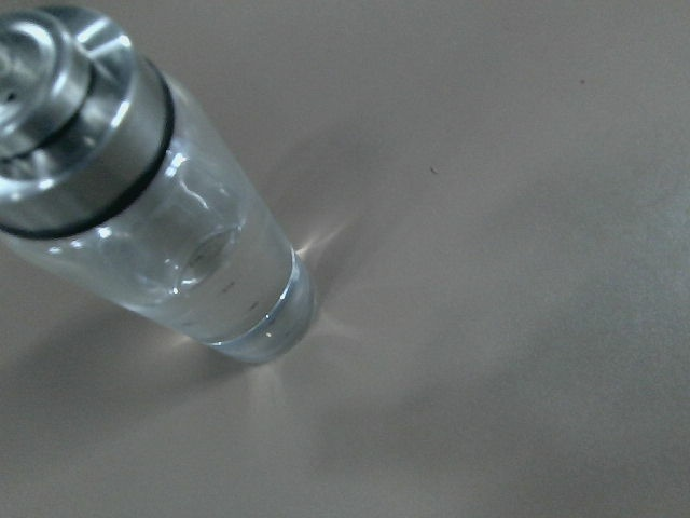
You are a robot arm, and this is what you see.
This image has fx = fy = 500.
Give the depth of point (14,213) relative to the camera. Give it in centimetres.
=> About 11 cm from the camera.
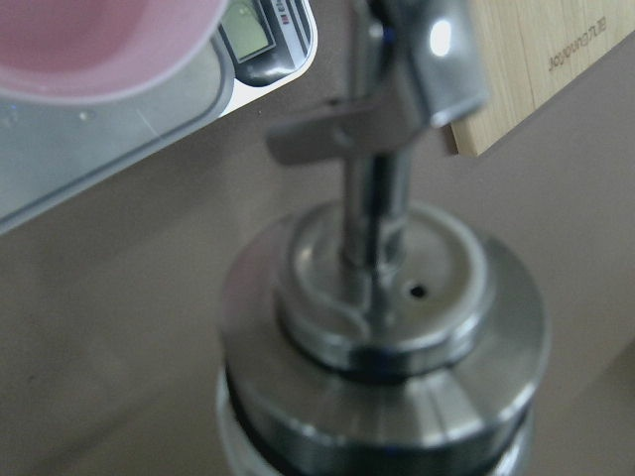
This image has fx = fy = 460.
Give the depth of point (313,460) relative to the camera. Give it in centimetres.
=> About 10 cm from the camera.
